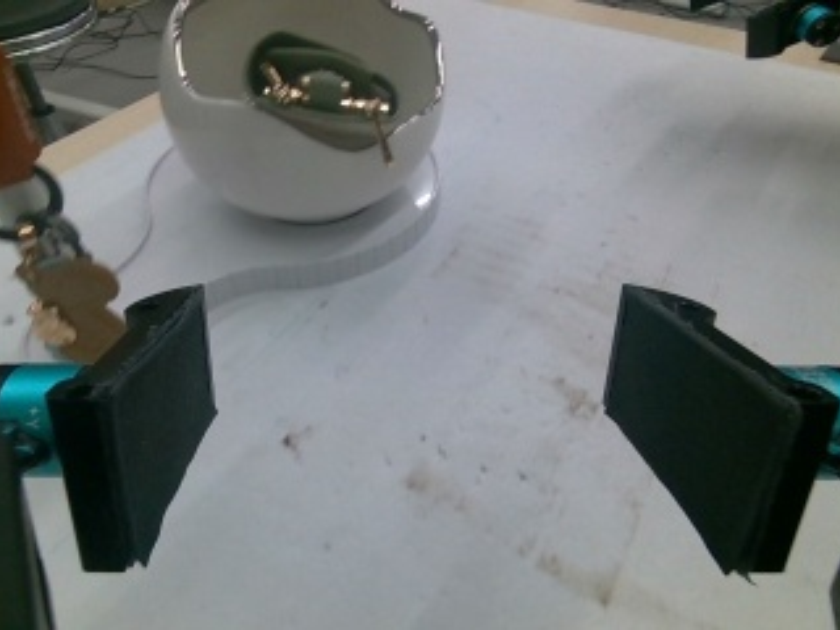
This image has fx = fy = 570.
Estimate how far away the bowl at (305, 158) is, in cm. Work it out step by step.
Real size ≈ 12.4 cm
Opposite edges: (164, 111), (442, 111)
Apparent size = 442 − 164 = 278 px
Depth = focal length × real size ÷ apparent size = 570 × 12.4 ÷ 278 = 25.4 cm
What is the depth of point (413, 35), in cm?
28.6
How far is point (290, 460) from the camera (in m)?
0.22
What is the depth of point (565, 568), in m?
0.19
